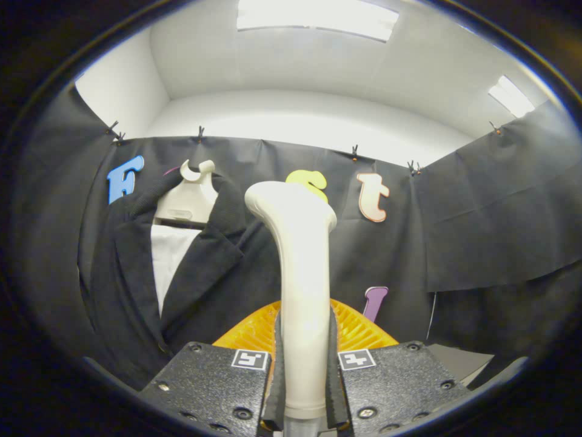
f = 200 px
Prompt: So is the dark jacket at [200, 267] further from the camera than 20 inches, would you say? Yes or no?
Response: no

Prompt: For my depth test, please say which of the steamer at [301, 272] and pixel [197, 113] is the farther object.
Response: Pixel [197, 113] is deeper.

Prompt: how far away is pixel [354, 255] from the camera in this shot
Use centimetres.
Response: 78.4 centimetres from the camera.

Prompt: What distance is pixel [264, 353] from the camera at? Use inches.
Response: I'd estimate 2.5 inches.

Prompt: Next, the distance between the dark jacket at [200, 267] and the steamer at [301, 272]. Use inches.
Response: Approximately 7.2 inches.

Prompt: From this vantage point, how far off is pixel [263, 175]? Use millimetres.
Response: Depth: 830 millimetres.

